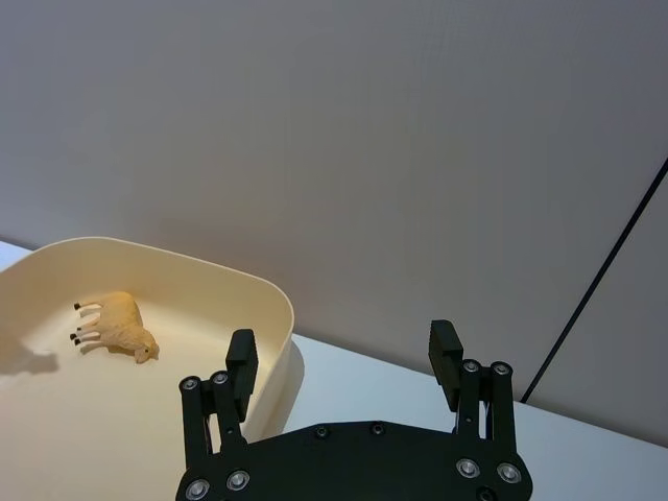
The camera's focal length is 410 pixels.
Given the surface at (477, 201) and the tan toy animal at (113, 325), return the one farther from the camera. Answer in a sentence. Depth comparison of the surface at (477, 201) and the tan toy animal at (113, 325): the farther is the tan toy animal at (113, 325).
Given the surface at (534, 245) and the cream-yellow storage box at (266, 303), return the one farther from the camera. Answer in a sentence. Depth comparison of the surface at (534, 245) and the cream-yellow storage box at (266, 303): the farther is the cream-yellow storage box at (266, 303).
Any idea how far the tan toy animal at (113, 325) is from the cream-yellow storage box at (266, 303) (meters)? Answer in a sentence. In the real scene, the tan toy animal at (113, 325) and the cream-yellow storage box at (266, 303) are separated by 0.14m, point to point.
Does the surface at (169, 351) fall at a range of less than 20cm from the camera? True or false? False.
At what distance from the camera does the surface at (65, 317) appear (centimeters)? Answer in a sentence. The distance between the lens and the surface at (65, 317) is 38cm.
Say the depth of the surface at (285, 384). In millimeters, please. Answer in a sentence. The distance from the camera to the surface at (285, 384) is 362mm.
